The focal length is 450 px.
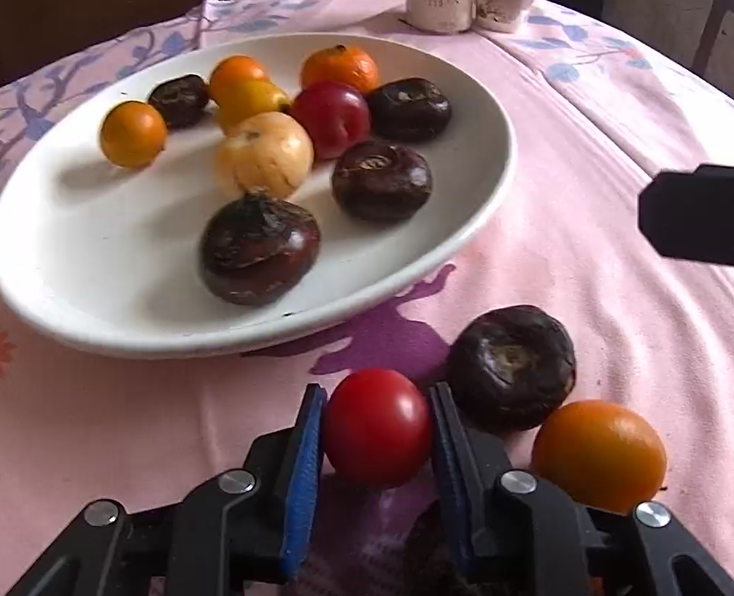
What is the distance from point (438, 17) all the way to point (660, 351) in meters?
0.343

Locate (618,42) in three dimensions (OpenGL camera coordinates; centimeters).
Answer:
(25.1, 25.5, -34.4)

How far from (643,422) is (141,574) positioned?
0.414ft

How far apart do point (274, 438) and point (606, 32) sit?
49.2 cm

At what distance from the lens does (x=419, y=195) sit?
17.3 centimetres

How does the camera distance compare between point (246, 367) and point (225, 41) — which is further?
point (225, 41)

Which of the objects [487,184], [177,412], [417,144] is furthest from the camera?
[417,144]

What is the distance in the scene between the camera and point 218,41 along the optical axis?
13.70 inches

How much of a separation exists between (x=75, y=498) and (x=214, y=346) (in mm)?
81

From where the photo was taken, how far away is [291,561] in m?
0.068

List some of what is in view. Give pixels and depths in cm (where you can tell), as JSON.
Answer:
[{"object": "red plum", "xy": [331, 120], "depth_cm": 19.1}, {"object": "red tomato-like fruit", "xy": [379, 426], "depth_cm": 10.2}, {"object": "loose water chestnut", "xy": [511, 368]}, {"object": "pale yellow fruit", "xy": [265, 155], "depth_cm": 16.7}, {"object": "white oval plate", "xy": [39, 275], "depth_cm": 15.0}, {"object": "small orange fruit", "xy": [132, 134], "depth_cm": 19.7}]

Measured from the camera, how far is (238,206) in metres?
0.145

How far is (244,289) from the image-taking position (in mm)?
142

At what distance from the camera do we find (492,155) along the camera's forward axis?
178mm

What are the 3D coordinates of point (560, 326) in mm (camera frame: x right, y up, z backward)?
(63, -9, -136)

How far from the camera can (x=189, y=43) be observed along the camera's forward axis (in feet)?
1.151

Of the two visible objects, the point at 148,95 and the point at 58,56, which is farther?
the point at 58,56

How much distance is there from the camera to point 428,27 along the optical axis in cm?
35.8
